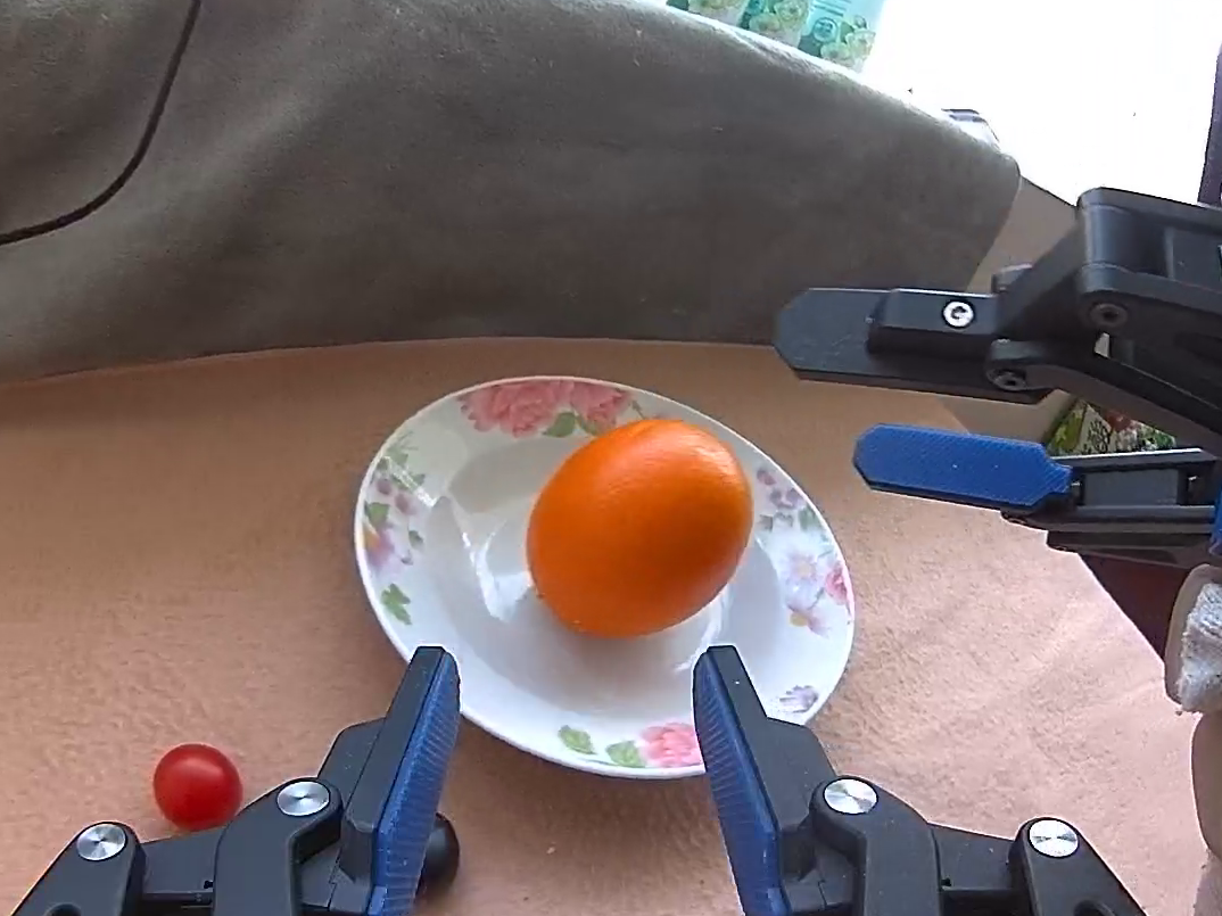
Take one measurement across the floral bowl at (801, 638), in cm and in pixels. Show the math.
True span ≈ 17.3 cm
Edge pixels: (364, 475), (840, 679)
Apparent span = √((840 - 364)² + (679 - 475)²) = 518 px
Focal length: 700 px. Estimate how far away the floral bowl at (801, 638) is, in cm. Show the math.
Distance from the camera = focal length × true span / apparent span = 700 × 17.3 / 518 = 23.4 cm
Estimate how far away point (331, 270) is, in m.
0.266
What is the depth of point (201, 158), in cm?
21.3
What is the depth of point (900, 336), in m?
0.114
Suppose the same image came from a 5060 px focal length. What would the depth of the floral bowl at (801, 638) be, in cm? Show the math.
Distance from the camera = focal length × true span / apparent span = 5060 × 17.3 / 518 = 169.0 cm
